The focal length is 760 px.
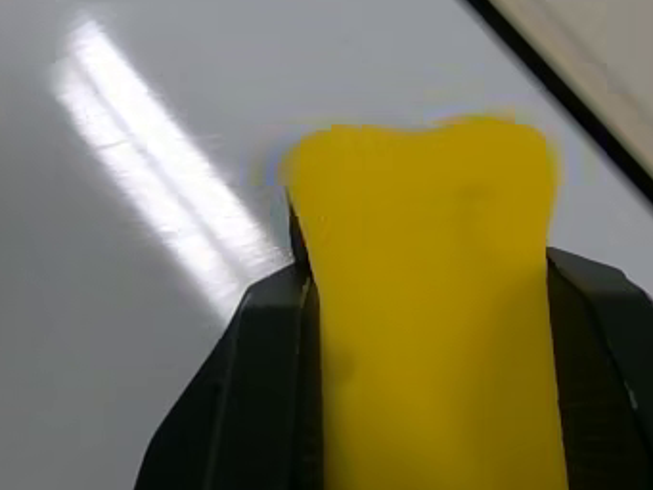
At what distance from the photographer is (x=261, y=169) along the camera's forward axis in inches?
4.63

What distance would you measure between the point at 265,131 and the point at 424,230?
0.119ft

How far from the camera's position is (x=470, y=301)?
3.56 inches

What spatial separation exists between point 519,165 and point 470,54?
29 millimetres

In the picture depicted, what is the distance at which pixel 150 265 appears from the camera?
114mm

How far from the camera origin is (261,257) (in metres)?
0.115

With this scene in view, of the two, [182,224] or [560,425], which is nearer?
[560,425]

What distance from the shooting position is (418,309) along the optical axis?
0.295ft

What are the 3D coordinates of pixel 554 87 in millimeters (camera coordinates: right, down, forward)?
(37, -26, 121)

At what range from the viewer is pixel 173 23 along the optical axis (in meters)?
0.122

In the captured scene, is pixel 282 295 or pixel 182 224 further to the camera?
pixel 182 224

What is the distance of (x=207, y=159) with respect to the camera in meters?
0.118

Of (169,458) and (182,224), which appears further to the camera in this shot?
(182,224)

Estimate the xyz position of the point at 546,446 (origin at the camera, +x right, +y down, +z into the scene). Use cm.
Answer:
(2.4, 2.2, 8.3)

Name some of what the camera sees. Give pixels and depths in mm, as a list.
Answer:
- eraser [426,219]: 96 mm

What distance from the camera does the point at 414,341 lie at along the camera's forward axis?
0.289 ft

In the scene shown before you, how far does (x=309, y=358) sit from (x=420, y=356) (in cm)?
1.5

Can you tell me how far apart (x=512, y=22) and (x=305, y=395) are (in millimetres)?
78
